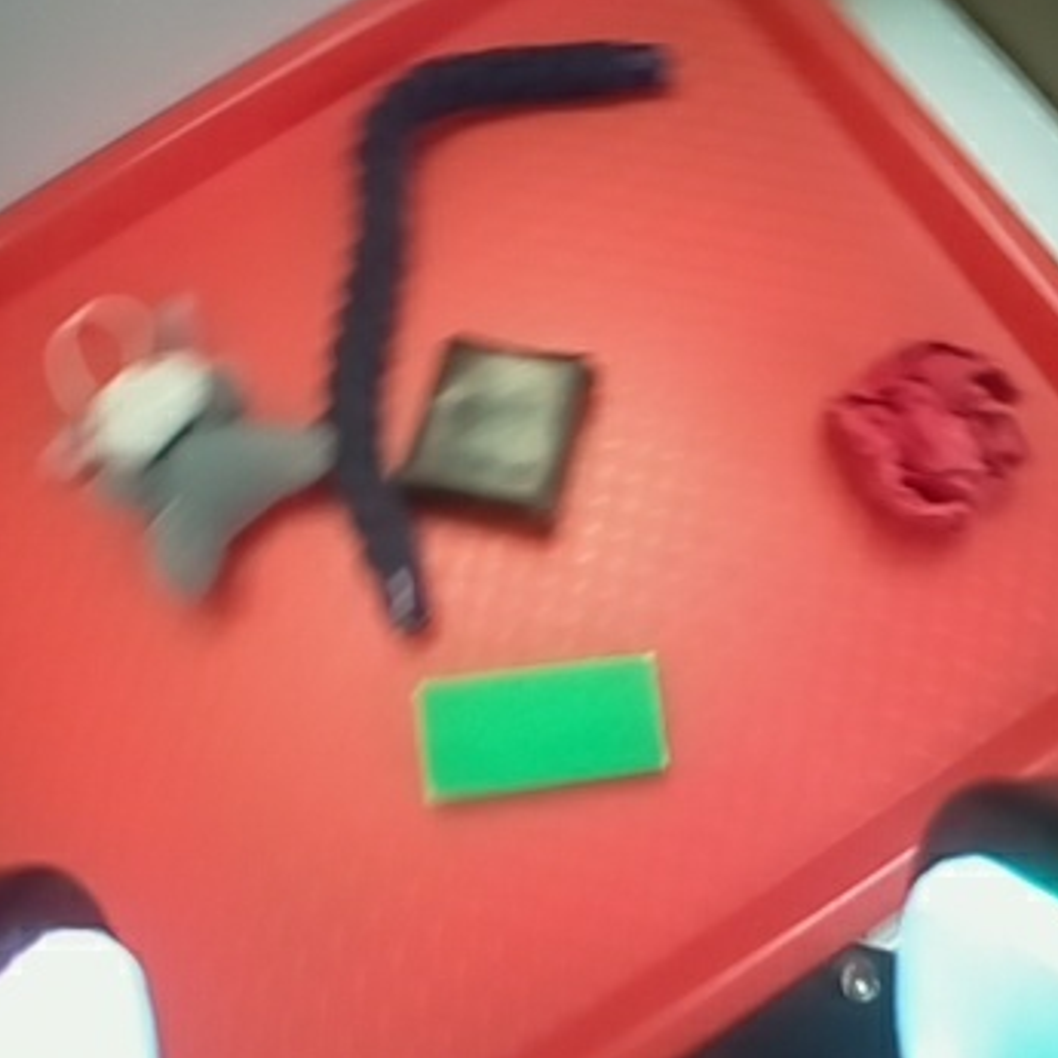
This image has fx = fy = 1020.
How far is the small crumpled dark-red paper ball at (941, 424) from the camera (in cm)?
24.9
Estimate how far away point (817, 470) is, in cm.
28.0
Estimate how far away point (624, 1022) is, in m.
0.244
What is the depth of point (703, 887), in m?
0.258
